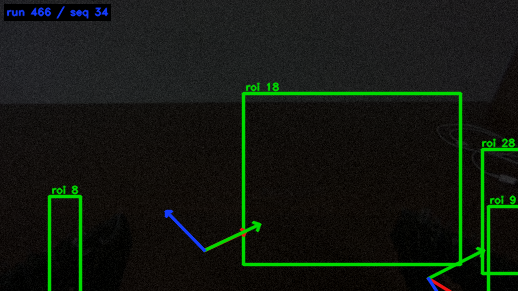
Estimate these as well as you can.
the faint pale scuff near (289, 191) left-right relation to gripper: right
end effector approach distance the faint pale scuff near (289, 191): 22.6 cm
